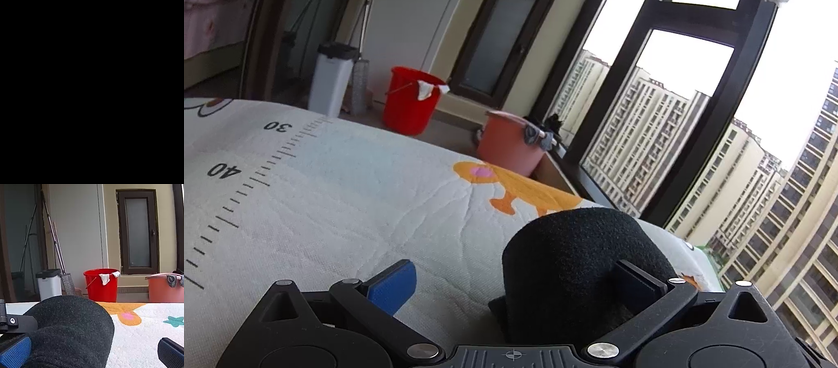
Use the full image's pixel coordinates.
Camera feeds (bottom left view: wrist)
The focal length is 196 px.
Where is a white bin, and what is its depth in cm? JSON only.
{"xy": [48, 283], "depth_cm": 168.6}
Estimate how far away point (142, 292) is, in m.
2.151
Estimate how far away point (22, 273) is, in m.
1.998
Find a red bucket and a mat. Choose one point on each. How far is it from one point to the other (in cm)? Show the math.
Red bucket: pixel (101, 285), depth ≈ 178.9 cm
Mat: pixel (183, 337), depth ≈ 28.1 cm
Offset across the image ≈ 15.7 cm
Depth offset = 178.9 − 28.1 = 150.8 cm
Distance = √(offset across the image² + depth offset²) = √(15.7² + 150.8²) = 151.6 cm
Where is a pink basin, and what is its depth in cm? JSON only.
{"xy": [167, 289], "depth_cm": 144.2}
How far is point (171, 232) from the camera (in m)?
1.997
